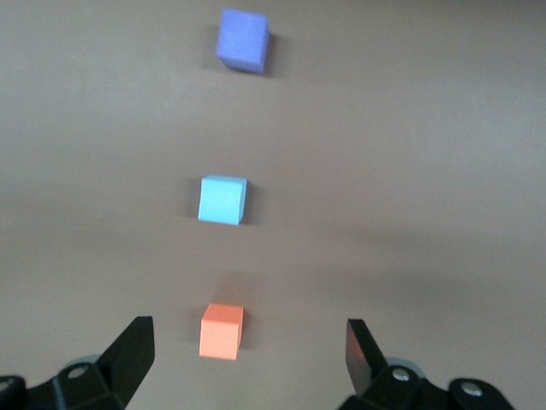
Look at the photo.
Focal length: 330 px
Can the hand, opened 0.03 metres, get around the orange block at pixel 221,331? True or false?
False
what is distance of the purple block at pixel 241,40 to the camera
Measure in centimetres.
The camera is 43.5 centimetres from the purple block at pixel 241,40.
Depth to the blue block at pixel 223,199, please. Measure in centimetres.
Roughly 46.4 centimetres from the viewpoint.
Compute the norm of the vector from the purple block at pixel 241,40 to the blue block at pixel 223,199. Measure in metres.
Straight line: 0.214 metres.
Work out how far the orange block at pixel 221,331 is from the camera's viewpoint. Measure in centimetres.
51.9 centimetres from the camera.
